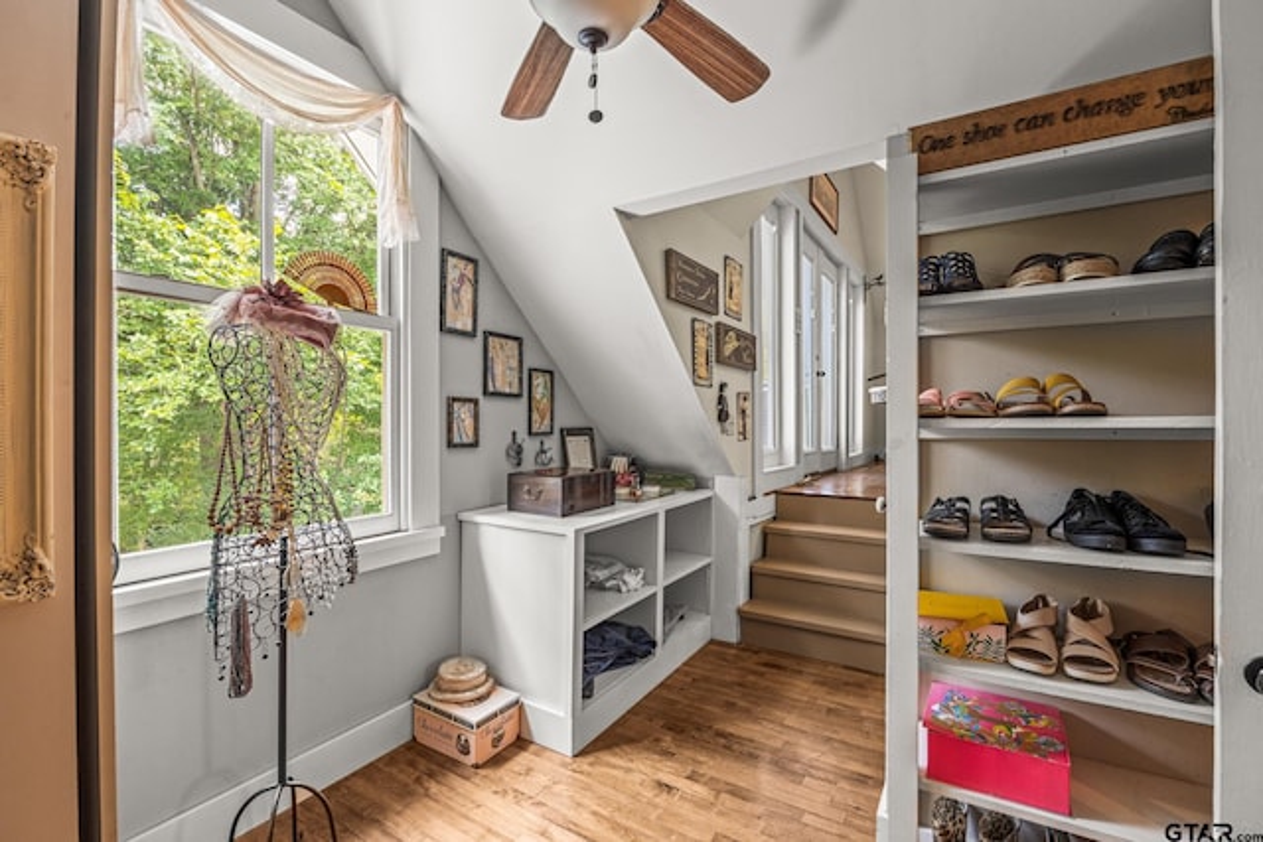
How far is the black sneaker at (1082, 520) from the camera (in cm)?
126.4
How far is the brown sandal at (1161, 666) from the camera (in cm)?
121.9
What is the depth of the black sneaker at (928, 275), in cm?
141.1
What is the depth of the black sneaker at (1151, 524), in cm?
120.3
